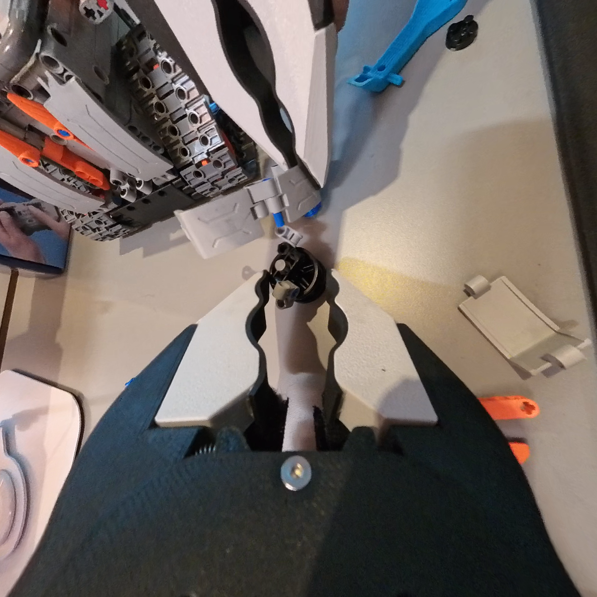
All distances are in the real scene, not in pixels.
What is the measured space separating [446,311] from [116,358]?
0.25 metres

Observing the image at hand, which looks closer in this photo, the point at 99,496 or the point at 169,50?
the point at 99,496

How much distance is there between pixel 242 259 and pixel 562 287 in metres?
0.17

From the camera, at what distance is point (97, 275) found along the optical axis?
9.57 inches

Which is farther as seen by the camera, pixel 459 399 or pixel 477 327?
pixel 477 327

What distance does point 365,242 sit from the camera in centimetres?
14.9

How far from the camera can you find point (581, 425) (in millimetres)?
103

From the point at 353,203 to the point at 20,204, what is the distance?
0.31m

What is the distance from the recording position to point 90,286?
244 mm

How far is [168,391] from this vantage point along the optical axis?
69mm

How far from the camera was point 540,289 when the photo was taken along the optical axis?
0.12 meters

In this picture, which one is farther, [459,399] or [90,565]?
[459,399]

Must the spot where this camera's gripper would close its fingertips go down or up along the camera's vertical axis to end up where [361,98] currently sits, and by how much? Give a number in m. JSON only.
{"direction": "up", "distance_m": 0.116}

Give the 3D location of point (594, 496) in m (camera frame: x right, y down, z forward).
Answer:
(0.117, 0.078, 0.099)

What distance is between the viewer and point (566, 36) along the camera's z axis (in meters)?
0.11

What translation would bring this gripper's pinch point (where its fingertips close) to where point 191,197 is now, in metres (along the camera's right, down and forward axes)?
(-0.080, -0.060, 0.035)

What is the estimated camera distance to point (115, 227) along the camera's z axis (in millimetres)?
203

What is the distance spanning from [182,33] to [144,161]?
66 mm

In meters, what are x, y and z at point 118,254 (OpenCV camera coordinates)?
(-0.169, -0.042, 0.236)

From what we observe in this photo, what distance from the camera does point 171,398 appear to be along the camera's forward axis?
0.07 meters

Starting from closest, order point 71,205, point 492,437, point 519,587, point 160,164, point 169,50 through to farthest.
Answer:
point 519,587 < point 492,437 < point 169,50 < point 160,164 < point 71,205

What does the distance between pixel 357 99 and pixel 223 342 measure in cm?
17.9

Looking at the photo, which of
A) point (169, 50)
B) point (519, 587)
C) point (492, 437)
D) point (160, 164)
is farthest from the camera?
point (160, 164)

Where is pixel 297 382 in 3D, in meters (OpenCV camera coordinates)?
(-0.001, 0.051, 0.152)

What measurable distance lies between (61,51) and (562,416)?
261 mm

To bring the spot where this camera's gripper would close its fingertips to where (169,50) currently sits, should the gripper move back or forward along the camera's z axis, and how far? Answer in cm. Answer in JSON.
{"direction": "back", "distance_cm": 4.3}

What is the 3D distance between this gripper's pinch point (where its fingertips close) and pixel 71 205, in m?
0.16
